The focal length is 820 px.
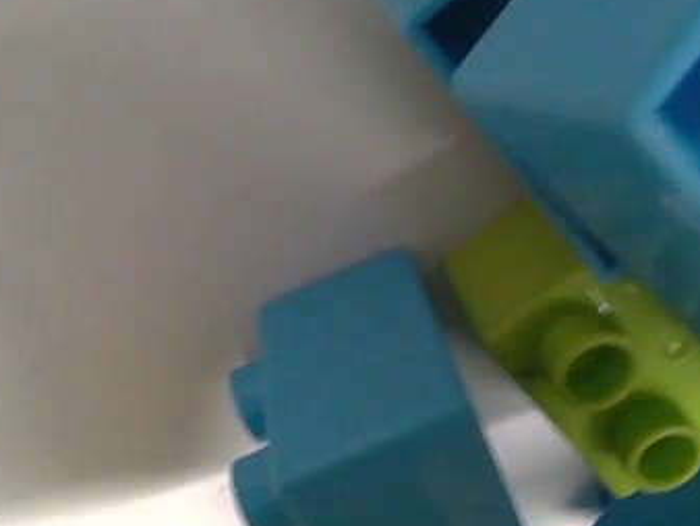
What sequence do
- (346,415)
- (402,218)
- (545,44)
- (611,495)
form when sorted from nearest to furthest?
1. (545,44)
2. (346,415)
3. (402,218)
4. (611,495)

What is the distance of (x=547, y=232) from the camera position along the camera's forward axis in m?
0.087

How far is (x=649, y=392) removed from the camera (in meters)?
0.085

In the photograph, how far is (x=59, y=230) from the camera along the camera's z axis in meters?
0.090

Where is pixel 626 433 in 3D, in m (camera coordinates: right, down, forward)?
(0.029, 0.018, 0.084)

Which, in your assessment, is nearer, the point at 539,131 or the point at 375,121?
the point at 539,131

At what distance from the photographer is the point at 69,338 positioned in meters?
0.096

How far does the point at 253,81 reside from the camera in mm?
85

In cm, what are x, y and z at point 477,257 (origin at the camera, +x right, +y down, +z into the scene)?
(1.5, -0.1, 9.3)

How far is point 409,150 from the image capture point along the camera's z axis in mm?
91

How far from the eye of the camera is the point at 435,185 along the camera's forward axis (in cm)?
9.3

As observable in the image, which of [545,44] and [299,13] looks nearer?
[545,44]

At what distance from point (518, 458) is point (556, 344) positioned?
0.039 meters

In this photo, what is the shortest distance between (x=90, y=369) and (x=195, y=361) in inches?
0.48

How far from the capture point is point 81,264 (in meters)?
0.092
